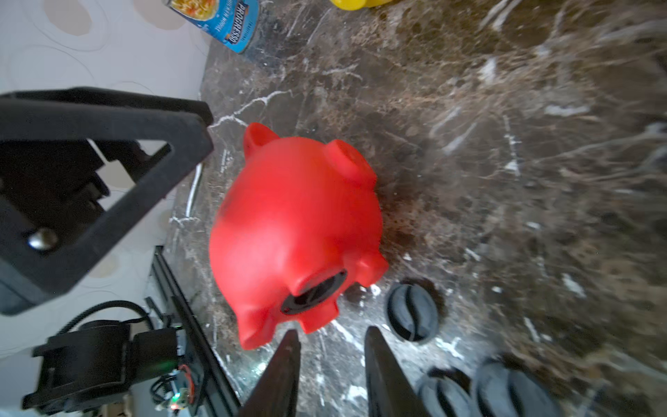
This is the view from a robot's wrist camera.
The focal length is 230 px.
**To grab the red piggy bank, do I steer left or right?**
Left.

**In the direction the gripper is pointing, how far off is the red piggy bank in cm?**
3.3 centimeters.

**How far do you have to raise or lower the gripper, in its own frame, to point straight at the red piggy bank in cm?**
2.8 centimeters up.

